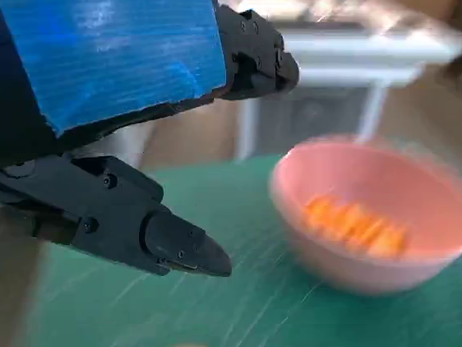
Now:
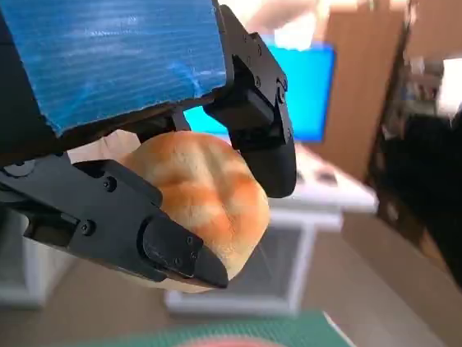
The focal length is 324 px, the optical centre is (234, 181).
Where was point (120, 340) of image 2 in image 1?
[227, 167]
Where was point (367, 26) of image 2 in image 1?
out of view
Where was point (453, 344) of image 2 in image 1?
out of view
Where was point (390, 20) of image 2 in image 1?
out of view
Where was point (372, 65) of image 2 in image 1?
out of view
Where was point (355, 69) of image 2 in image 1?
out of view
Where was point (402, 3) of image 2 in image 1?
out of view
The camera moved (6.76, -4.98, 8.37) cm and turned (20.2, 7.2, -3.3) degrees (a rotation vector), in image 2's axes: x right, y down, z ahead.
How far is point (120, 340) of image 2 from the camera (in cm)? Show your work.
Same point in image 1: (227, 167)
Lens distortion: small
With the camera's turn undone = (227, 167) rotated by (-20.2, -7.2, 3.3) degrees = (182, 283)
Parallax in x = 182 − 120 = 62 px
Pixels from centre = 182 − 234 = -52 px
Depth = (focal length × move right − pixels from centre × move ahead) ÷ parallax = (324 × 6.76 − (-52) × 8.37) ÷ 62 = (2190.24 − (-435.24)) ÷ 62 = 2625.48 ÷ 62 = 42.3 cm
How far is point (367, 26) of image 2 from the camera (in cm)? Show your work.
Same point in image 1: out of view, so can't triangulate
Depth by eye ≈ 329.4 cm
